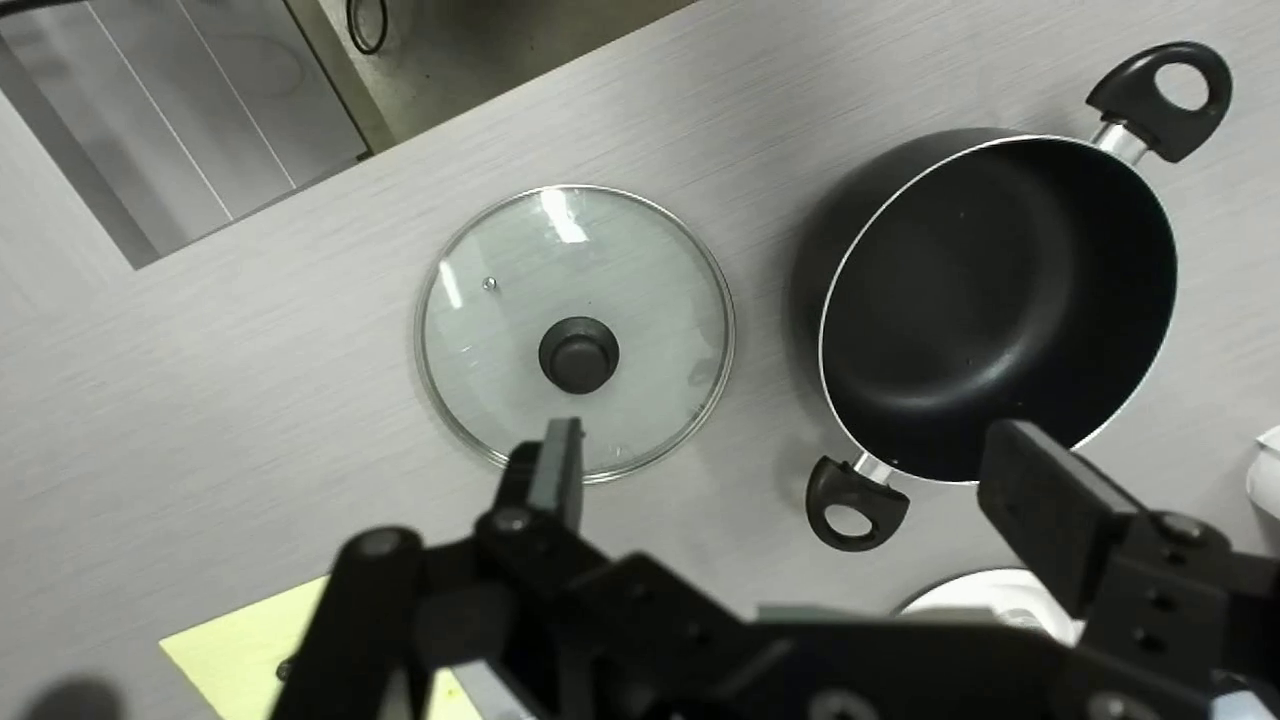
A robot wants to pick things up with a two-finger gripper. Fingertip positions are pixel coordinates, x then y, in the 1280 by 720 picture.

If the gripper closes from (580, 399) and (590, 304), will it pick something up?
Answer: Yes

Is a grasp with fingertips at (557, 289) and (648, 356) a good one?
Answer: No

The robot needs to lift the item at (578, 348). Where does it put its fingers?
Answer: [[528, 349], [630, 351]]

